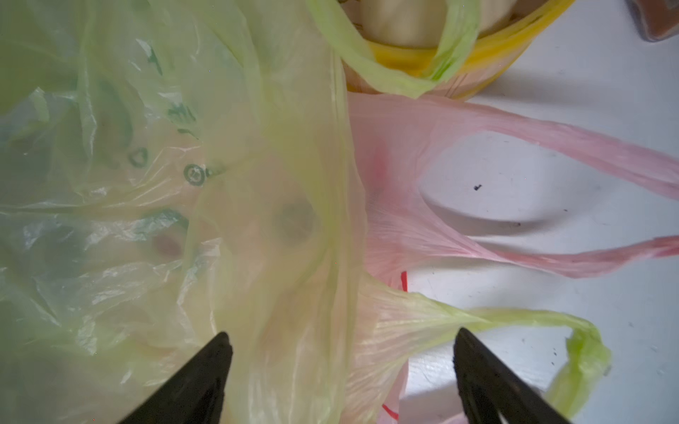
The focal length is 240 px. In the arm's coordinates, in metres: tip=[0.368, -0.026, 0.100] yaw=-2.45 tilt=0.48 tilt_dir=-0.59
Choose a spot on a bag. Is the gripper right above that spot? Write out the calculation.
Bag: at (408, 234)
Going straight down, the gripper lands at: (354, 277)
Gap right in the image ≈ 0.037 m
Gap up in the image ≈ 0.033 m
Image right, in the arm's axes = (cos(yaw), sin(yaw)) = (cos(-2.45), sin(-2.45)) = (-0.770, -0.638)
Image up, in the arm's axes = (-sin(yaw), cos(yaw)) = (0.638, -0.770)
Move = gap right × image right + gap up × image up = 0.037 × (-0.770, -0.638) + 0.033 × (0.638, -0.770) = (-0.007, -0.049) m
Goal = tip + move = (0.368, -0.026) + (-0.007, -0.049) = (0.361, -0.075) m
Distance to move = √((-0.007)² + (-0.049)²) = 0.049 m
Lined up (within 0.02 m)? 0.049 ≥ 0.02, so no
